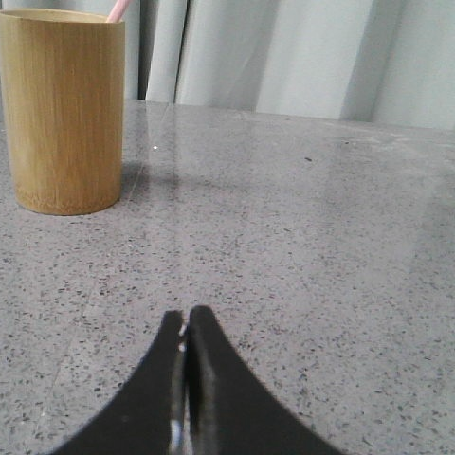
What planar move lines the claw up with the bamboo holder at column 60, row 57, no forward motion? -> left 7.9 cm; up 6.2 cm
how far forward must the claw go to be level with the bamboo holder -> 19.5 cm
